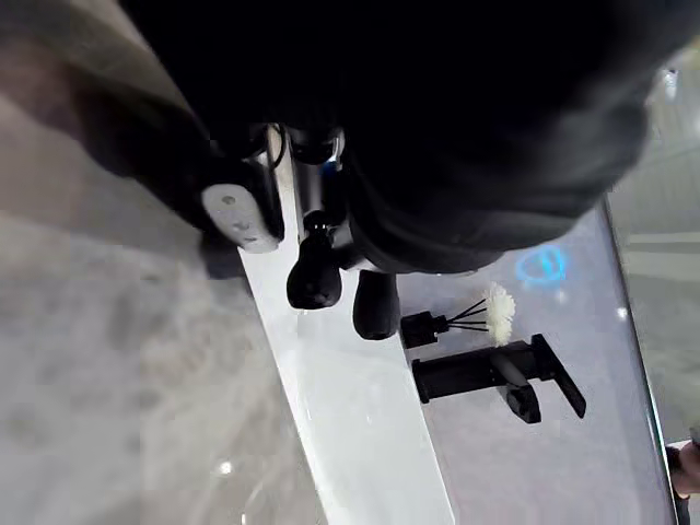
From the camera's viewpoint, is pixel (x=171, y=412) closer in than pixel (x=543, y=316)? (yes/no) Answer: Yes
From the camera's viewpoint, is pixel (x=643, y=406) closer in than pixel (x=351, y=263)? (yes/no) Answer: No
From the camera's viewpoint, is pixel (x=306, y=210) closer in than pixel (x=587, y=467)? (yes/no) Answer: Yes
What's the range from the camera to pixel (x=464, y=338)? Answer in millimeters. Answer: About 465 millimetres
